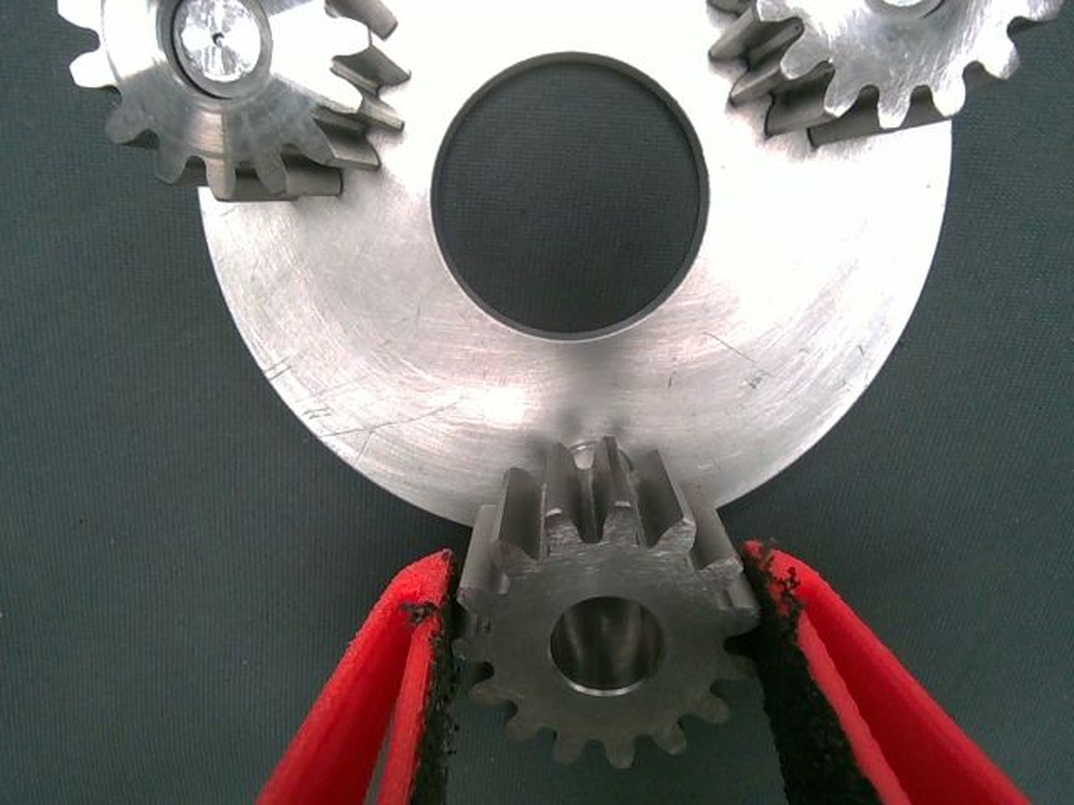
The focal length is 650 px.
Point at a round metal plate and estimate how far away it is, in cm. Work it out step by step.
Location: (433, 394)
Edges: (215, 261), (928, 261)
Span in pixels = 928 - 215 = 713 px
True span: about 13.4 cm
Depth = focal length * true span / span in pixels = 650 * 13.4 / 713 = 12.2 cm
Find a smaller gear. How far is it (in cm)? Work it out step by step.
Location: (606, 594)
Edges: (461, 577), (748, 629)
Span in pixels = sqrt((748 - 461)^2 + (629 - 577)^2) = 292 px
True span: about 3.7 cm
Depth = focal length * true span / span in pixels = 650 * 3.7 / 292 = 8.2 cm
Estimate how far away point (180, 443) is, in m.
0.140
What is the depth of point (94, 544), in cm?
14.7
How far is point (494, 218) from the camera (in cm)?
12.3
